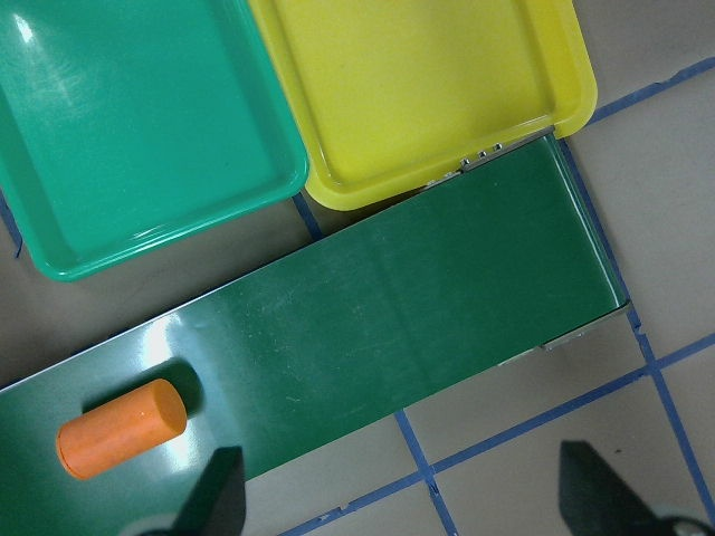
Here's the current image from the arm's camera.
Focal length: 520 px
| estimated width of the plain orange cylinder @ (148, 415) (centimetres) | 4.4 |
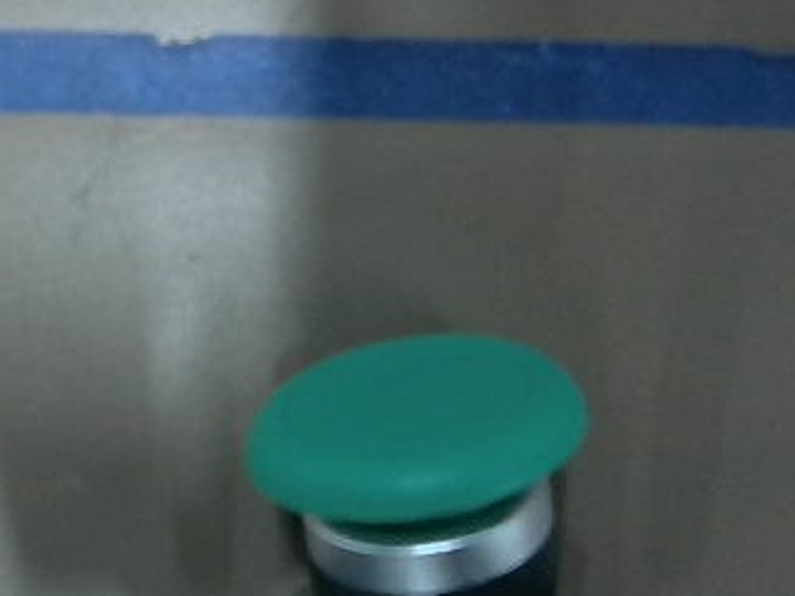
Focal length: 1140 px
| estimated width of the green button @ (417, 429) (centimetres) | 3.8 |
